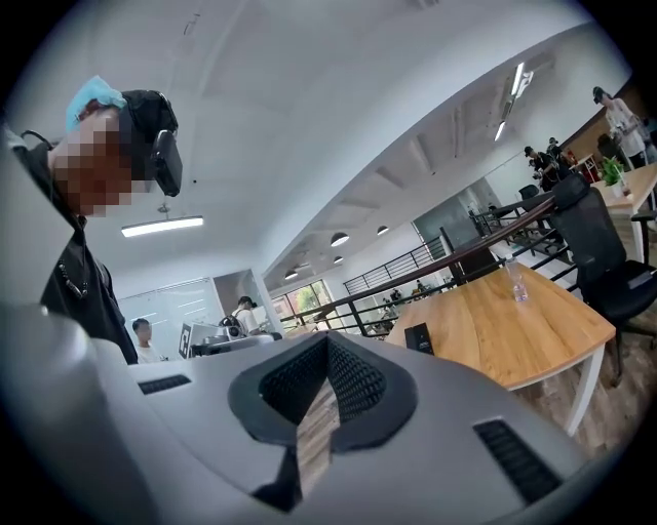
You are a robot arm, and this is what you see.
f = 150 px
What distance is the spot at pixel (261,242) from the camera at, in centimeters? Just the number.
320.1
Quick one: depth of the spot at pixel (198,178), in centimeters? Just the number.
195.9
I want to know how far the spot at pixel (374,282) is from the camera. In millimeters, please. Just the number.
8067
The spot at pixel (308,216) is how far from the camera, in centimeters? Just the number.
205.5
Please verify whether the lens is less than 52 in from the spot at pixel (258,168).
nope
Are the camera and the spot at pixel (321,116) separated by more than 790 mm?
yep
